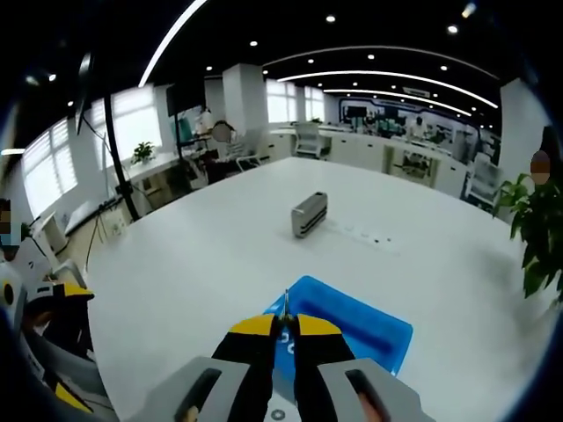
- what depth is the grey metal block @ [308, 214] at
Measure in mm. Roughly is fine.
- 385 millimetres.
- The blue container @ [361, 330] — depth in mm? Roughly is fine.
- The blue container @ [361, 330] sits about 208 millimetres away.
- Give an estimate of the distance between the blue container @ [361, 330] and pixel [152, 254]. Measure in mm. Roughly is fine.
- Roughly 460 millimetres.
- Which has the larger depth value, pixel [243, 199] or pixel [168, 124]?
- The farther one is pixel [168, 124].
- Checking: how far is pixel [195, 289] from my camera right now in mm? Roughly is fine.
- Around 292 millimetres.
